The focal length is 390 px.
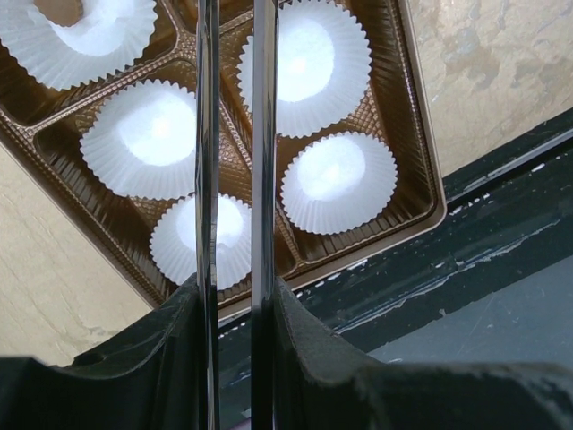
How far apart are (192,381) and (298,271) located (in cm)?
16.0

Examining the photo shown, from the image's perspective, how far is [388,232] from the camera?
263 mm

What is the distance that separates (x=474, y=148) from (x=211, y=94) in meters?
0.25

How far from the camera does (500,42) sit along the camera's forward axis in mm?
259

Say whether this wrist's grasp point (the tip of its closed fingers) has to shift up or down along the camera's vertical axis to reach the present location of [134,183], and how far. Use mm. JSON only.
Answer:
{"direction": "up", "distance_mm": 45}

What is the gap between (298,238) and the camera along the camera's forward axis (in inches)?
10.49

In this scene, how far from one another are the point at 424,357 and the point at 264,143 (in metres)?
0.38

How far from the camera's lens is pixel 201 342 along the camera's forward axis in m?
0.12

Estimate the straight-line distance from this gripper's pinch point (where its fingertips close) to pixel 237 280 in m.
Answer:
0.13

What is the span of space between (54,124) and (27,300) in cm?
18.3

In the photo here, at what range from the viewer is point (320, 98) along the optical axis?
0.24 m

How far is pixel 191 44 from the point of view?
0.18m

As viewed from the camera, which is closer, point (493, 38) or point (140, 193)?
point (140, 193)

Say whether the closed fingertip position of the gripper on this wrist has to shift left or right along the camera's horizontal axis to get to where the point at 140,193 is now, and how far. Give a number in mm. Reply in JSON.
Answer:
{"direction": "left", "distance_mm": 72}

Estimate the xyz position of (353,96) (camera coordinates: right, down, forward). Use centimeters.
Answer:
(3.9, -7.0, 23.1)

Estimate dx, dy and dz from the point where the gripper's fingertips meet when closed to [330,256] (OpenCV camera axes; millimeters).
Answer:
(48, 3, 117)

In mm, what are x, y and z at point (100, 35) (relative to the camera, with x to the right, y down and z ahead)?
(-102, -98, 203)

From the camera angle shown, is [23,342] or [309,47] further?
[23,342]

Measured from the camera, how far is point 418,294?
1.192 feet

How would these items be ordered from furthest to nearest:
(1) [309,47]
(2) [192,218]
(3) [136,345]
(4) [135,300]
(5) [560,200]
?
(5) [560,200] → (4) [135,300] → (2) [192,218] → (1) [309,47] → (3) [136,345]

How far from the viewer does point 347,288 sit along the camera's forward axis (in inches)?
13.66

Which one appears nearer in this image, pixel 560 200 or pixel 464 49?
pixel 464 49

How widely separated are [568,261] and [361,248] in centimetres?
23.9

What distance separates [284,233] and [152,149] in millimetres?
101

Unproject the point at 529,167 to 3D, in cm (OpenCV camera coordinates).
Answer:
(19.0, -3.8, 31.5)

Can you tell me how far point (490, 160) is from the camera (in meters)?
0.31

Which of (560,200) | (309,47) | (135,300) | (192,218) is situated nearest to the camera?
(309,47)
